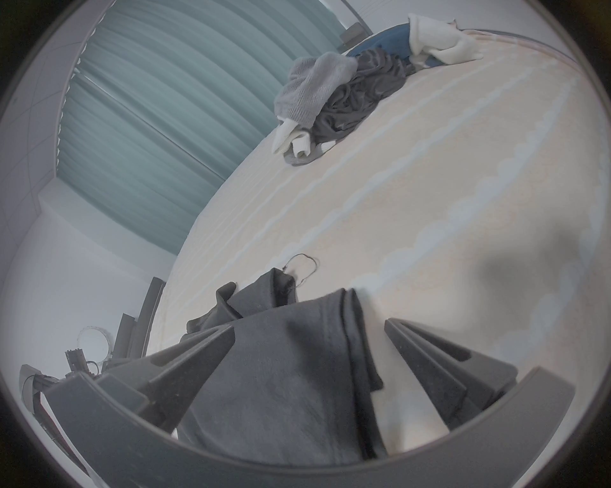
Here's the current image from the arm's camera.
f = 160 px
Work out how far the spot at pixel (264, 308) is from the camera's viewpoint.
Roughly 13.8 cm.
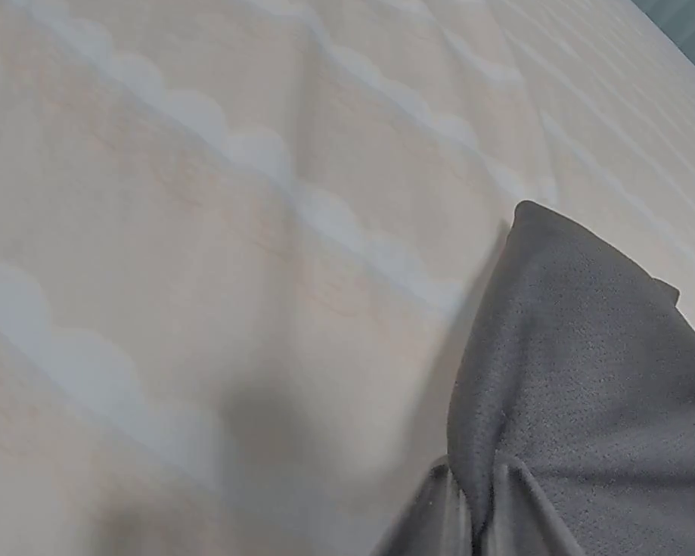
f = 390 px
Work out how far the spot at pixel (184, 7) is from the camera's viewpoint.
Roughly 14.4 cm.
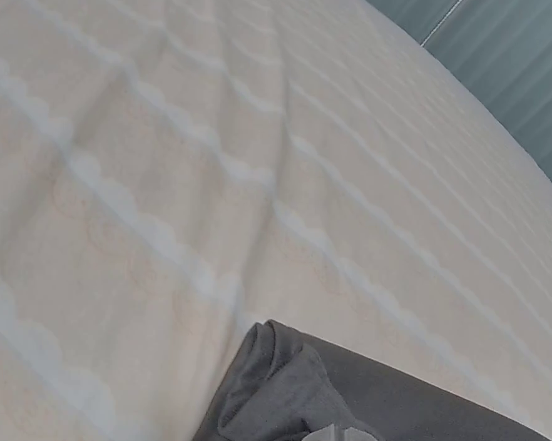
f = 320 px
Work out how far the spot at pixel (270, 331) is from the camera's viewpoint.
Roughly 14.4 cm.
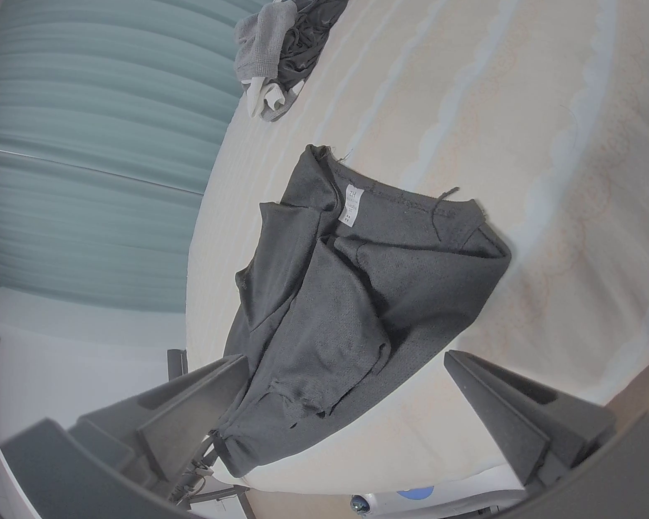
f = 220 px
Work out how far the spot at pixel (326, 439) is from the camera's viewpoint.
Roughly 15.6 cm.
